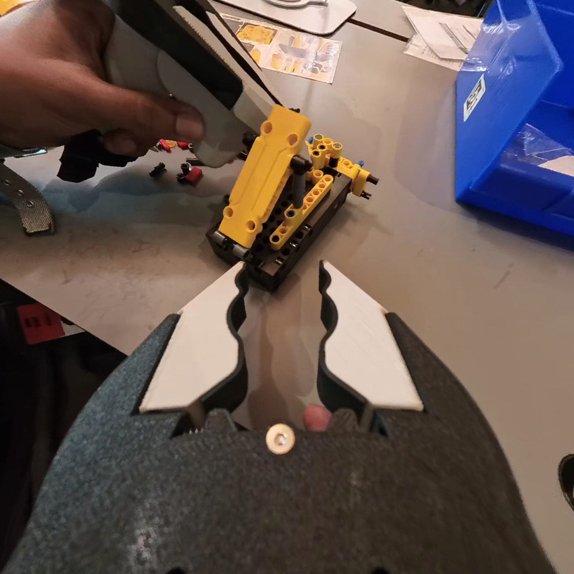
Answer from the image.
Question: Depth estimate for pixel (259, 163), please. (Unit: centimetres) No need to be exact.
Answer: Around 13 cm.

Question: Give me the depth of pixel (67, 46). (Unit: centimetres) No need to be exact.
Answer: 12 cm from the camera.

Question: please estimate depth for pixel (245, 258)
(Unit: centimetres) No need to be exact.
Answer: The camera is 15 cm from pixel (245, 258).

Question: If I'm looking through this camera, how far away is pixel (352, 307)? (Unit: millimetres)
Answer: About 97 mm from the camera.

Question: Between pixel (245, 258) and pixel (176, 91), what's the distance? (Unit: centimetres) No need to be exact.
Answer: Looks like 10 cm.

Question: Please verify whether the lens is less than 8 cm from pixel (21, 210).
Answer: no

